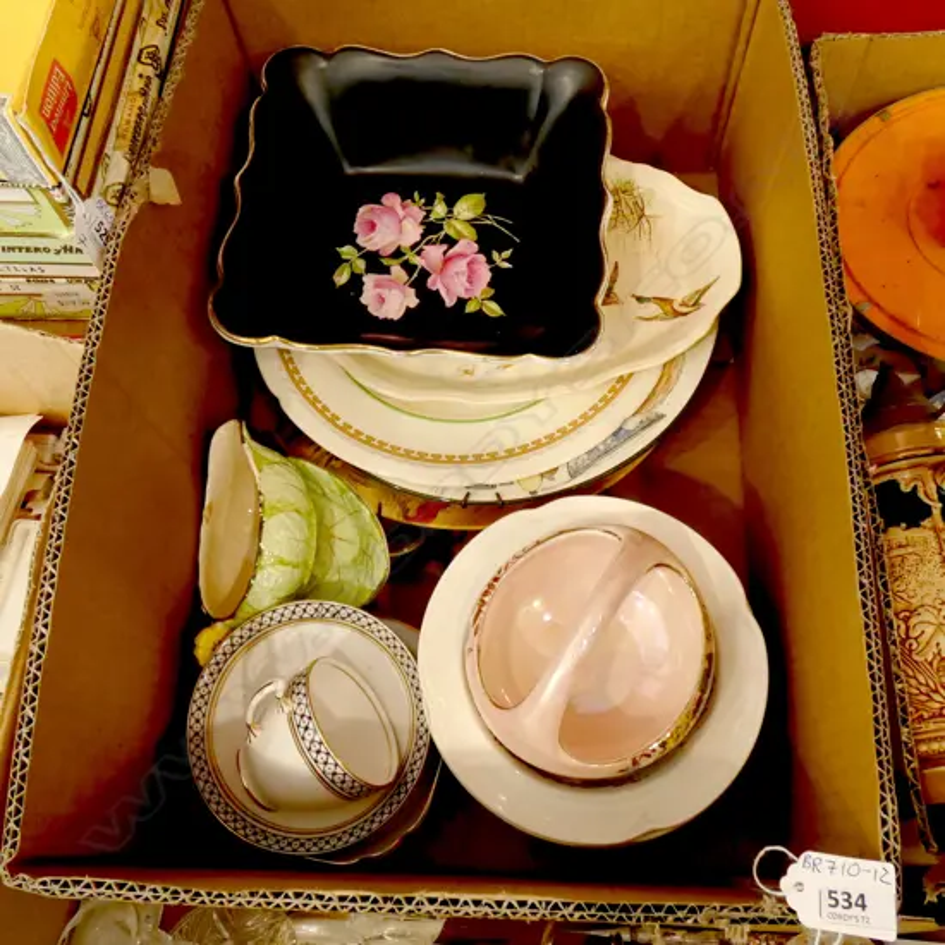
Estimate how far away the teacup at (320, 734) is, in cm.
48.8
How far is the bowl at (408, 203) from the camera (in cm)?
59.4
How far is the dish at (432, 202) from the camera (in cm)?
59.4
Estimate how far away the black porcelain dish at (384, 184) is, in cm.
59.4
